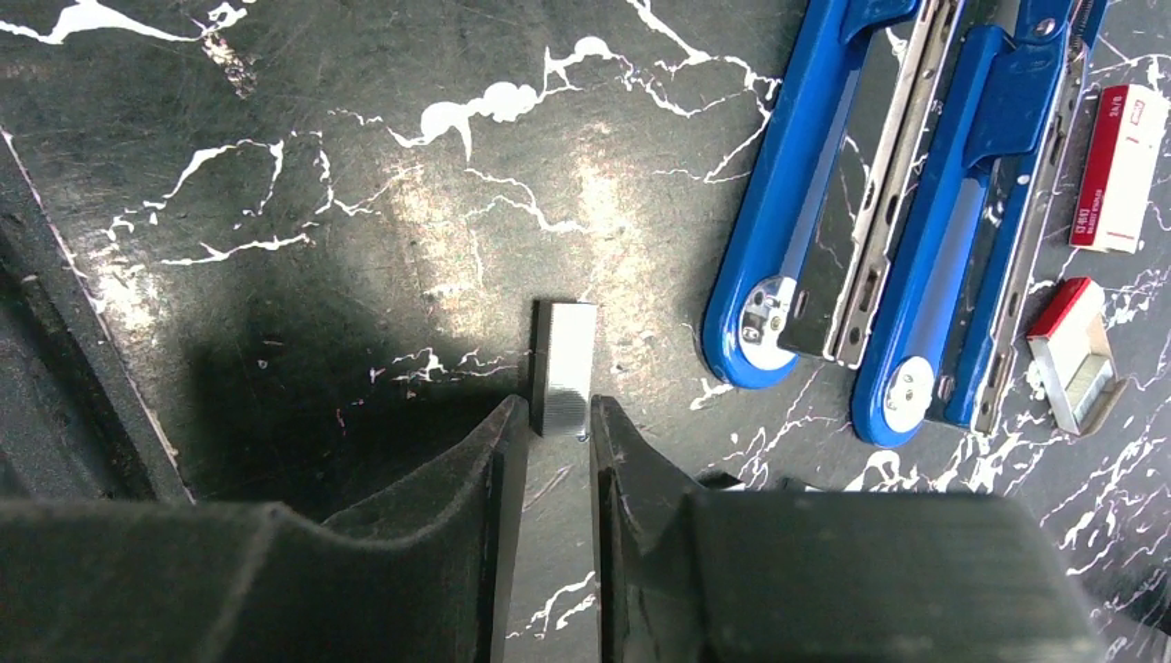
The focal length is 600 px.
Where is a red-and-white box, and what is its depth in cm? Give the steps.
Pixel: (1133, 107)
Edge pixels: (1103, 251), (1138, 86)
Size in pixels = sqrt((1138 - 1103)**2 + (251 - 86)**2) = 169 px
Physical size ~ 7.0 cm
Distance = focal length * physical size / size in pixels = 600 * 7.0 / 169 = 24.9 cm
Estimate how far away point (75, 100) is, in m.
0.103
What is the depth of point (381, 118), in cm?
12.7
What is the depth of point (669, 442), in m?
0.179
